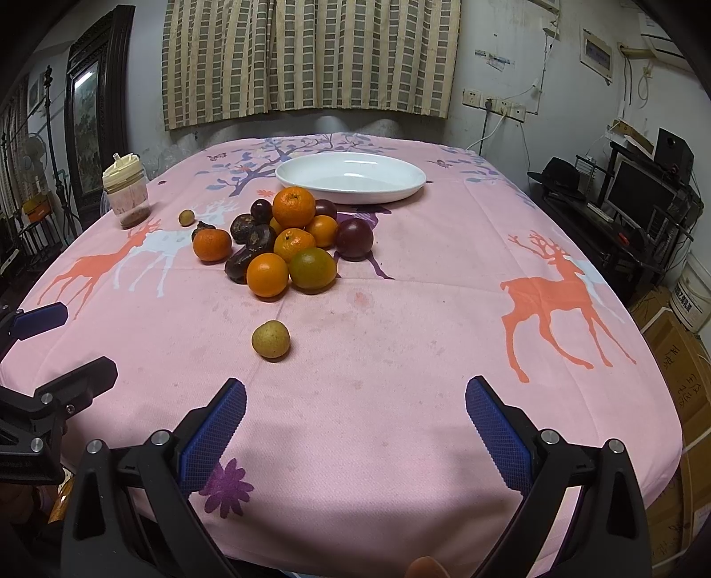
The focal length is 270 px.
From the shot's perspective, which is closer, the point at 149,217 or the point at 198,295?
the point at 198,295

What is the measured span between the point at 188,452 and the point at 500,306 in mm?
254

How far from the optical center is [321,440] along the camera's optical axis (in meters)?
0.142

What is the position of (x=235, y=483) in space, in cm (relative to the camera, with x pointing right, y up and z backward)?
(-6.7, -10.0, -11.6)

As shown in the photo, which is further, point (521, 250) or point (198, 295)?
point (521, 250)

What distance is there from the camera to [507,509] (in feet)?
0.346

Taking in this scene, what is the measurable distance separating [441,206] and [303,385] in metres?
0.343

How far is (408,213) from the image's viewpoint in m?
0.367

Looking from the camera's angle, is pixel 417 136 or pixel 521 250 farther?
pixel 417 136

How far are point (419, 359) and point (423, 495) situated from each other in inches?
3.75

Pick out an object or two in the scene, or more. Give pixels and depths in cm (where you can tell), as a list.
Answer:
- lidded cup [125, 190]
- small yellow-green fruit [270, 339]: 17.3 cm
- empty white oval plate [351, 177]: 46.8 cm
- monitor [640, 191]

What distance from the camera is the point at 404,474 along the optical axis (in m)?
0.128

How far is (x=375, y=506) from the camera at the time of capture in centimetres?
11.4

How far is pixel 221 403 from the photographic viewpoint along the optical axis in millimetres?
85

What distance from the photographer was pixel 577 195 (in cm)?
87.1

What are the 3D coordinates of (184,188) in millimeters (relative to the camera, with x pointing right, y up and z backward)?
(-363, 240, -453)

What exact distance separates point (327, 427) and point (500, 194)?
1.655 feet

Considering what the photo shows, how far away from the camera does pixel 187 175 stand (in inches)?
20.25
